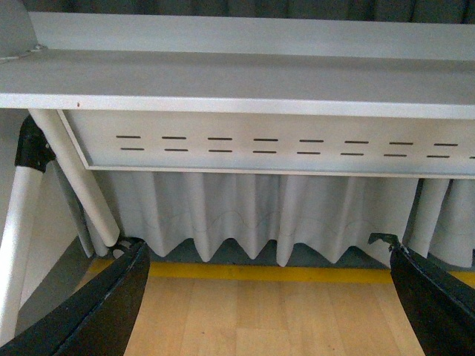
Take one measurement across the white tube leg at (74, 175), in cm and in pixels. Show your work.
True span ≈ 3.9 cm
Edge pixels: (68, 179), (85, 169)
Span in the image = sqrt((85 - 68)^2 + (179 - 169)^2) = 20 px
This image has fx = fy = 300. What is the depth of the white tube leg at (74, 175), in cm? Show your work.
Distance = focal length * true span / span in the image = 300 * 3.9 / 20 = 58.5 cm
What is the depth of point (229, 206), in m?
0.785
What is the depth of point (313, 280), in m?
0.800
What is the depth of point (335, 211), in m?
0.765
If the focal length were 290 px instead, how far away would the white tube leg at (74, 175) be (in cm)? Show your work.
Distance = focal length * true span / span in the image = 290 * 3.9 / 20 = 56.5 cm
